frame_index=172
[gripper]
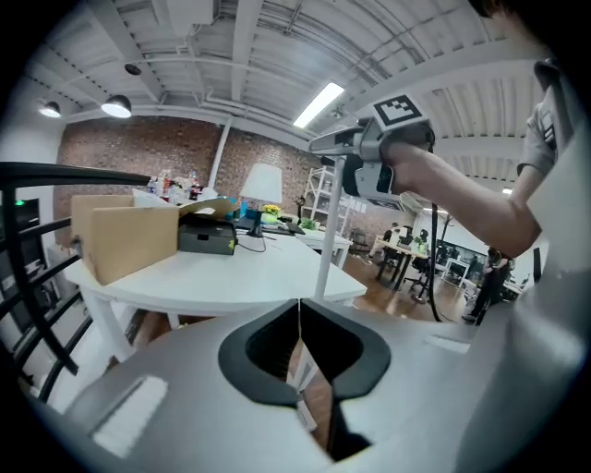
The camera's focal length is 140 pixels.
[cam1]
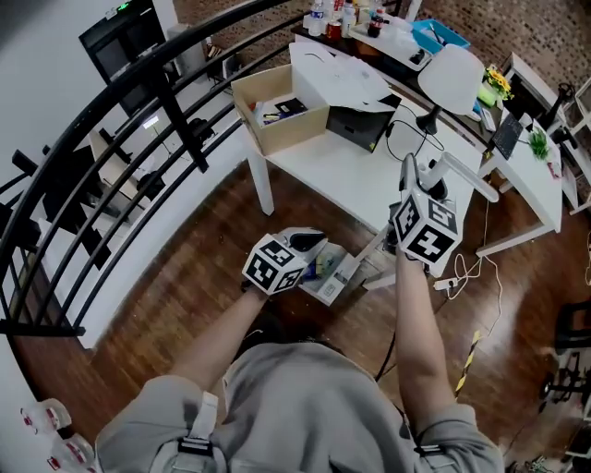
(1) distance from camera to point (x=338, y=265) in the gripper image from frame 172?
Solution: 1.33 m.
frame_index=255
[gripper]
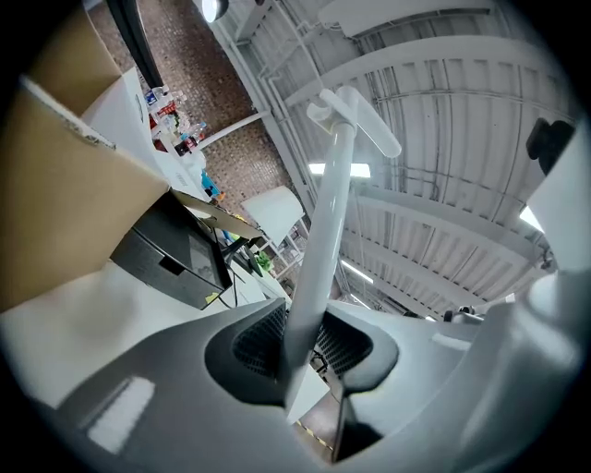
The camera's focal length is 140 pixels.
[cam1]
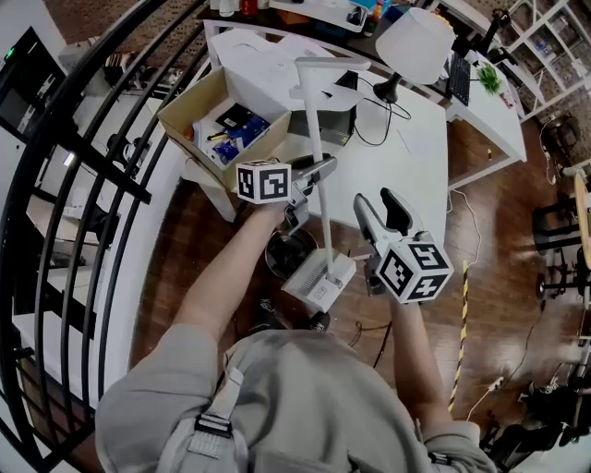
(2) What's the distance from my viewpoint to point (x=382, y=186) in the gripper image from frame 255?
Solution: 2.14 m.
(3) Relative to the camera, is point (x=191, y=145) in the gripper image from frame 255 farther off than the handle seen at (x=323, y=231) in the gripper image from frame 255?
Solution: Yes.
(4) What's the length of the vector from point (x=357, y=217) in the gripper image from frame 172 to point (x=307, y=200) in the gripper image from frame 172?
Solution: 1.98 m.
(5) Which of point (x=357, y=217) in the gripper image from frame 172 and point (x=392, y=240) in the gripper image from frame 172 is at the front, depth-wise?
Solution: Point (x=392, y=240) in the gripper image from frame 172.
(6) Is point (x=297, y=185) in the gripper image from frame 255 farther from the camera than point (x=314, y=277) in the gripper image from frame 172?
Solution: Yes.
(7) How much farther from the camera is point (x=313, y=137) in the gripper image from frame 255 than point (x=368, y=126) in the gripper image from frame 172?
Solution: 2.44 m.
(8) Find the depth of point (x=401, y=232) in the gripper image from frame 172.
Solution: 2.36 m.
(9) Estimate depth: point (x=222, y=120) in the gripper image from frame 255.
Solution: 2.01 m.
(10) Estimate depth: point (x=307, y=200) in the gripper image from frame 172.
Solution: 3.52 m.
